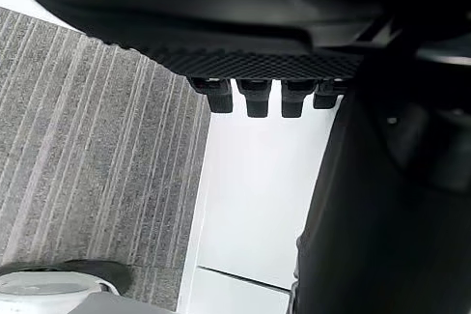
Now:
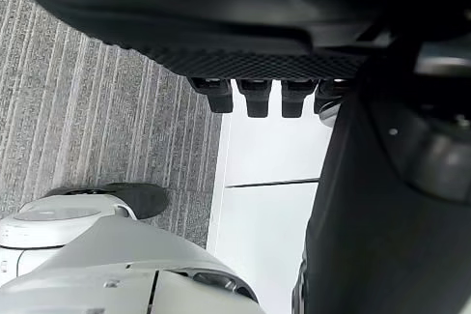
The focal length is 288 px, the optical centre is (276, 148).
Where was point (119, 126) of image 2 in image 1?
[85, 196]
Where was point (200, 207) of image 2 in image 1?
[168, 286]
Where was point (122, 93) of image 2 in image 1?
[93, 161]
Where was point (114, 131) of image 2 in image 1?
[79, 202]
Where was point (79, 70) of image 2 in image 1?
[49, 137]
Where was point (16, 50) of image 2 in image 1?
out of view
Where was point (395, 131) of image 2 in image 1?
on the gripper
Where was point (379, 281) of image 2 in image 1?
on the gripper
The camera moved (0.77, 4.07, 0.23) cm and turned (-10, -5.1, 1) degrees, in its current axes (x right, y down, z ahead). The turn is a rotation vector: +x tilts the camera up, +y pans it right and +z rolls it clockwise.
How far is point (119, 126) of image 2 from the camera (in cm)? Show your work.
Match in image 1: (85, 196)
Lens distortion: small
Corrected for the turn = (85, 196) rotated by (10, 5.1, -1) degrees = (123, 147)
Shift in y = 147 - 126 = 21 px
Pixels from centre = 147 - 148 = -1 px
Depth = (focal length * move down - pixels from centre * move ahead) / shift = (288 * 4.07 - (-1) * 0.23) / 21 = (1172.16 - (-0.23)) / 21 = 1172.39 / 21 = 55.8 cm
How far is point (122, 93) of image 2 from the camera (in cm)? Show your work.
Match in image 1: (93, 161)
Lens distortion: small
Corrected for the turn = (93, 161) rotated by (10, 5.1, -1) degrees = (126, 114)
Shift in y = 114 - 93 = 21 px
Pixels from centre = 114 - 148 = -34 px
Depth = (focal length * move down - pixels from centre * move ahead) / shift = (288 * 4.07 - (-34) * 0.23) / 21 = (1172.16 - (-7.82)) / 21 = 1179.98 / 21 = 56.2 cm
